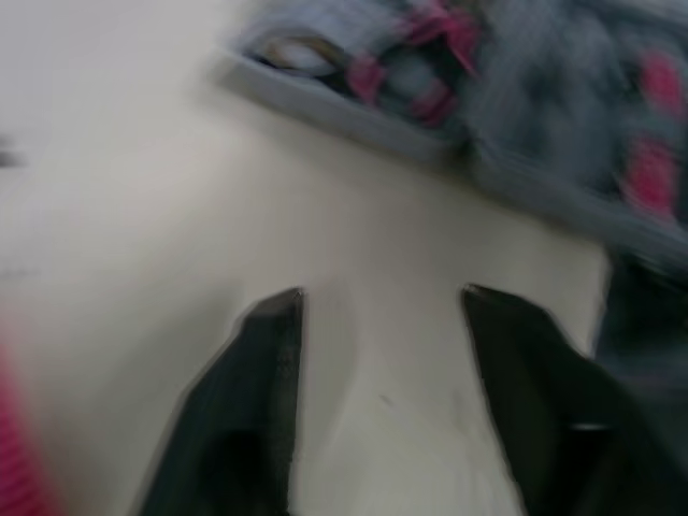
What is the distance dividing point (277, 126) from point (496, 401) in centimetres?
16.9

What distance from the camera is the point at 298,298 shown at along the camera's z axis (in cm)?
10.1

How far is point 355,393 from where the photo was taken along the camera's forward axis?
141 mm

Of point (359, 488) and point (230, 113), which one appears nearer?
point (359, 488)

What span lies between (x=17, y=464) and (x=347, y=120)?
174mm

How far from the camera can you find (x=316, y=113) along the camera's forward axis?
0.670ft

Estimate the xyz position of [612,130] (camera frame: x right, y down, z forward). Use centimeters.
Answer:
(12.7, -6.1, 19.8)

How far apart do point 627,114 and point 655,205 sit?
5.7 centimetres

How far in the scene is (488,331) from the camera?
0.088 metres

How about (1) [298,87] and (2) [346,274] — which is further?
(1) [298,87]

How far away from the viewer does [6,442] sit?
4.54 inches

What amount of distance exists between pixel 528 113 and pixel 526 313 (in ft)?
0.486

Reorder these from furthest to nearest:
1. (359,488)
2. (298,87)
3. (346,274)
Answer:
(298,87) > (346,274) > (359,488)

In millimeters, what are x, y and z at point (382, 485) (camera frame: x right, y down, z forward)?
(11, 67, 125)

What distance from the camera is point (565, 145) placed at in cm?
19.0

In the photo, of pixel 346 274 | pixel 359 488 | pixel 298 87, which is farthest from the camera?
pixel 298 87

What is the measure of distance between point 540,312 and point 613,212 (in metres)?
0.120

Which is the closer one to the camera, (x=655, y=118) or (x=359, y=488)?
(x=359, y=488)

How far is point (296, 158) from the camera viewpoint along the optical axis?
0.200m

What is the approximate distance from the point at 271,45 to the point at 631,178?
179mm

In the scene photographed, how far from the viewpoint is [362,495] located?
12.3 cm

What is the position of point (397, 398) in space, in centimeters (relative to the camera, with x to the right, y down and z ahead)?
(1.7, 4.6, 13.9)

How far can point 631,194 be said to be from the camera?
0.586 feet
